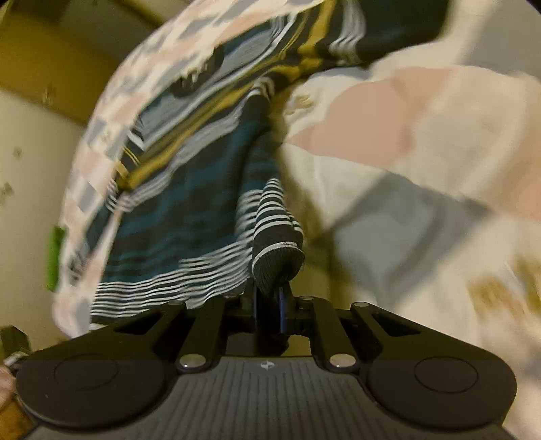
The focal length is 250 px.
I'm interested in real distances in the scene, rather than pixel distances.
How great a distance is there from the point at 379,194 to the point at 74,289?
32.99 inches

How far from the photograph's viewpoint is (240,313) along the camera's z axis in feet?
0.295

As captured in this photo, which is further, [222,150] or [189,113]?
[189,113]

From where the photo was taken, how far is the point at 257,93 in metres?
0.314

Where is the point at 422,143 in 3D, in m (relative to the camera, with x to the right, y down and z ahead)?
(0.141, -0.078, 0.192)

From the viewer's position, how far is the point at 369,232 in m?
0.220

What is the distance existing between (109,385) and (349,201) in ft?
0.780

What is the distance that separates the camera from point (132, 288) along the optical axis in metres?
0.391

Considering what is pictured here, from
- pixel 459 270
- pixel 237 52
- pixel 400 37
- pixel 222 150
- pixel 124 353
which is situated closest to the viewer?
pixel 124 353

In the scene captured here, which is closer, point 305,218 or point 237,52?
point 305,218

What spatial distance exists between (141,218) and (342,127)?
381 millimetres

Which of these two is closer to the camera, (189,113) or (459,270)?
(459,270)

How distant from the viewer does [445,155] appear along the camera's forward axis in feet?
0.579

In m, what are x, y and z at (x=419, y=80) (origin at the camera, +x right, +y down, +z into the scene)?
(0.147, -0.144, 0.182)

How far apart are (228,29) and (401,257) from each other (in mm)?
654

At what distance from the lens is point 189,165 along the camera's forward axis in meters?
0.385

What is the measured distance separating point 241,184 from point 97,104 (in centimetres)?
242.9

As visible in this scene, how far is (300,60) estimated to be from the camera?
30.5 centimetres

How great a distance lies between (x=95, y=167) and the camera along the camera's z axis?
0.768 m

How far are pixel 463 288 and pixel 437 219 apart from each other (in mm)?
64

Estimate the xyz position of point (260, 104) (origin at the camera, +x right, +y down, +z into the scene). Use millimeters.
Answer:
(-10, -167, 313)

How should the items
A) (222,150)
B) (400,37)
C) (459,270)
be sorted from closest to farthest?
(459,270), (400,37), (222,150)

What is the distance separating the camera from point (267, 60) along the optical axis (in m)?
0.345
